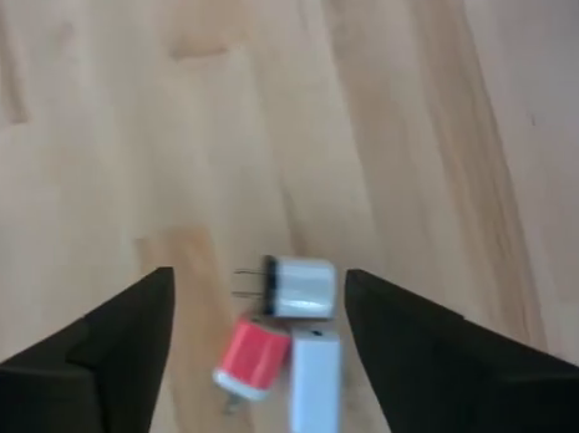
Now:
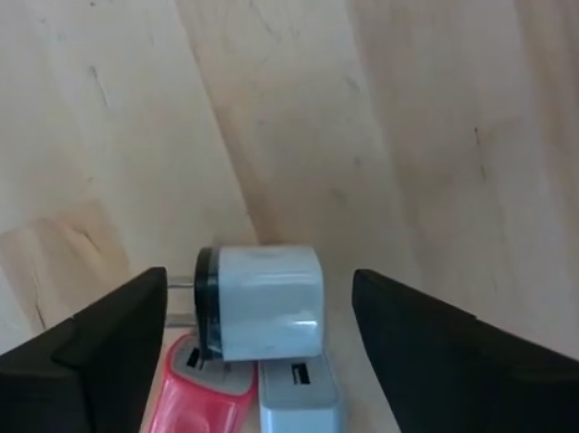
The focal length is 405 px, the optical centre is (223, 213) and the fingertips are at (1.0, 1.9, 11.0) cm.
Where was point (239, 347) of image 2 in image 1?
[287, 310]
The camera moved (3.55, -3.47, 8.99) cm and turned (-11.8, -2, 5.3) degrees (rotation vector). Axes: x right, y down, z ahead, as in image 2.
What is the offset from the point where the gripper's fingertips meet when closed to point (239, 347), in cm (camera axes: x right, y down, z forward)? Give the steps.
Match in image 1: (287, 310)
Lens distortion: small
Without the rotation = (287, 310) rotated by (11.8, 2, -5.3) degrees = (304, 218)
Parallax in y = 218 - 347 = -129 px
Pixels from centre = 218 - 213 = 5 px
Depth = (focal length · move down - pixels from centre · move ahead) / parallax = (405 · (-3.47) - 5 · 8.99) / (-129) = (-1405.35 - 44.95) / (-129) = -1450.3 / (-129) = 11.2 cm
Right of the camera = (x - centre x) · depth / focal length = (239 - 223) · 11.2 / 405 = 0.4 cm
Down from the camera = (y - centre y) · depth / focal length = (347 - 213) · 11.2 / 405 = 3.7 cm
Offset = (right, down, depth) - fingertips = (0.4, 3.7, 11.2) - (1.0, 1.9, 11.0) = (-0.6, 1.8, 0.2) cm
Between the fingers? no
